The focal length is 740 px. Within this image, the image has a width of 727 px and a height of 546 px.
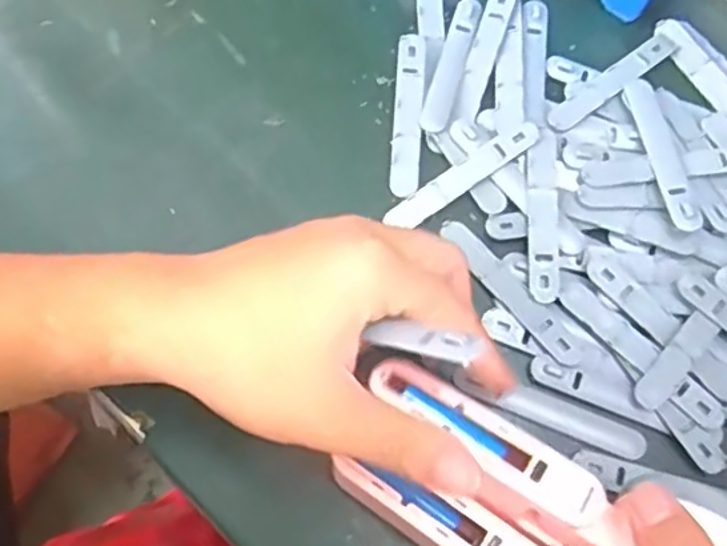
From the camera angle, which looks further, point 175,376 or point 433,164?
point 433,164

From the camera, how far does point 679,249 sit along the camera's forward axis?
38.0cm

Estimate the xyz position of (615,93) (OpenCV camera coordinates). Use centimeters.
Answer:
(14.0, -9.9, 41.3)

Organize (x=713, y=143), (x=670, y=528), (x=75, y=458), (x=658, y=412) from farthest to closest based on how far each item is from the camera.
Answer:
1. (x=75, y=458)
2. (x=713, y=143)
3. (x=658, y=412)
4. (x=670, y=528)

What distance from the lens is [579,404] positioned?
362mm

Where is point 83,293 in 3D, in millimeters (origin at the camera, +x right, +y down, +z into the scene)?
(-103, 8, 274)

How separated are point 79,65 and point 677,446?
0.374m

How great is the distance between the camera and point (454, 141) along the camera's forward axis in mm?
399

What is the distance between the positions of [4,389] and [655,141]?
0.333 m

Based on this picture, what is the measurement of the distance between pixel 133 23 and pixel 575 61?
0.838 feet

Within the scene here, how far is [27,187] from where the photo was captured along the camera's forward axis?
39.2cm

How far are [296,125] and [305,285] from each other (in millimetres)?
162

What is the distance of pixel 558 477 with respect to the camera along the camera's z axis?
290mm

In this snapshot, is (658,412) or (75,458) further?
(75,458)

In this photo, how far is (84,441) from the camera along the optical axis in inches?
42.78

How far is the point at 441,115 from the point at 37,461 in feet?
2.590

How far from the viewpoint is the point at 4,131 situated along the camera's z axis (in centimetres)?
40.4

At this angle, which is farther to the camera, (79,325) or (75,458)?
(75,458)

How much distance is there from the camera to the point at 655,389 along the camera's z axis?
352mm

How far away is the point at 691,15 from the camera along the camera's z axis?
0.436 m

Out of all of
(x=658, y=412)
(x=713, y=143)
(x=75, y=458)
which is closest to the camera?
(x=658, y=412)

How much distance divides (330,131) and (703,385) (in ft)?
0.759

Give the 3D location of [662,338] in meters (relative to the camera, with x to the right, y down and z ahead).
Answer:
(0.146, 0.032, 0.364)
